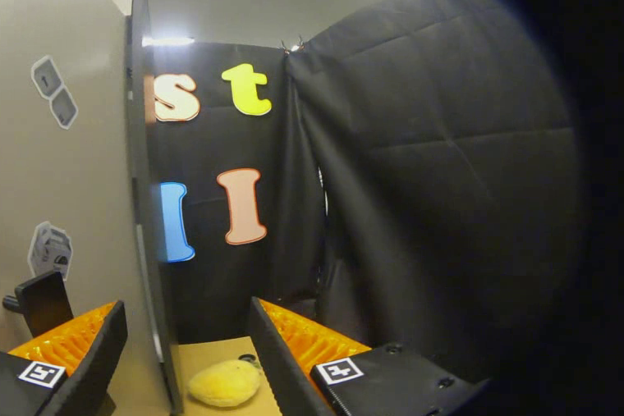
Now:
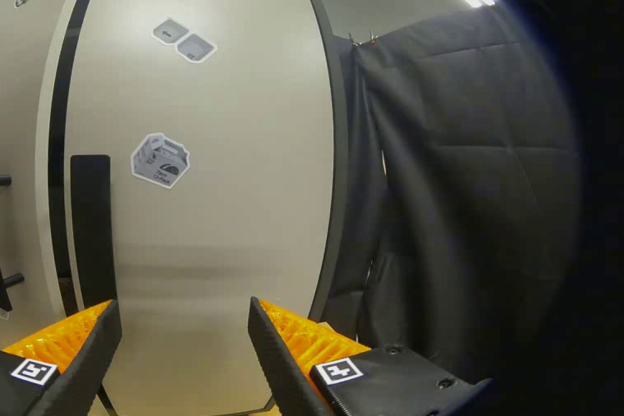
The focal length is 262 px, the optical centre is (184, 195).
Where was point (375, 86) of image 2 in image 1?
[305, 94]
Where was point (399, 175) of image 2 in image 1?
[335, 183]
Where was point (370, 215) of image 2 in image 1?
[310, 225]
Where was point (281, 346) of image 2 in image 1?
on the gripper
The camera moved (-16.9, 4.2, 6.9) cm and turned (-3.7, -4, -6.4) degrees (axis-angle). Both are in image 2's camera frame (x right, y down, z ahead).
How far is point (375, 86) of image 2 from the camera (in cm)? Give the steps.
Same point in image 1: (305, 94)
Lens distortion: too large to triangulate
Depth: about 75.3 cm
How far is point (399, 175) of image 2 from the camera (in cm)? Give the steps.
Same point in image 1: (335, 183)
Lens distortion: too large to triangulate
Depth: about 67.6 cm
